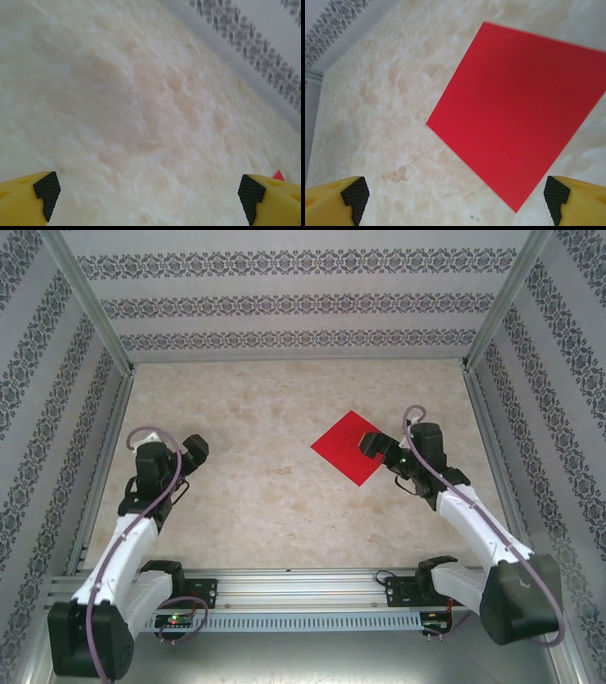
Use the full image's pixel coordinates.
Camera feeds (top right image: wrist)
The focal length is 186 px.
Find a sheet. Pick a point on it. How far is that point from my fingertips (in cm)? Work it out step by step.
Where the fingertips would meet: at (456, 185), depth ≈ 9.3 cm
Sheet: at (522, 113), depth ≈ 22.1 cm
Forward = object depth - fingertip depth = 22.1 - 9.3 = 12.8 cm
Right of the fingertips ≈ 7.9 cm
Down from the fingertips ≈ -3.7 cm
Total distance = √(forward² + right² + down²) = √(12.8² + 7.9² + (-3.7)²) = 15.5 cm
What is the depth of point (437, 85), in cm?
32.0
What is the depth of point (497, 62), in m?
0.26
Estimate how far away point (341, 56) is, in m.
0.66
